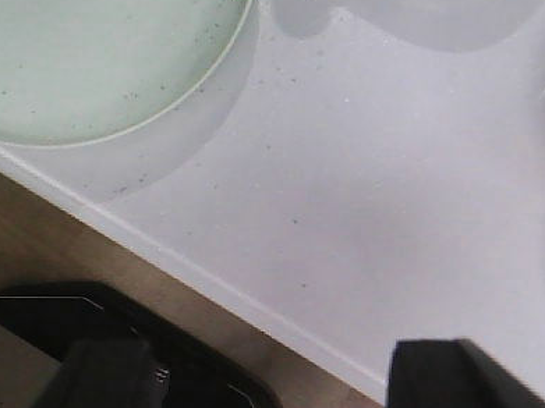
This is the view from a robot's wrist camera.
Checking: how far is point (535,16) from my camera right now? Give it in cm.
roughly 32.3 cm
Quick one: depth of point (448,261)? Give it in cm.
roughly 30.8 cm
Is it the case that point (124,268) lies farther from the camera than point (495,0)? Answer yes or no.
yes
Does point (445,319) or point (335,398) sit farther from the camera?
point (335,398)
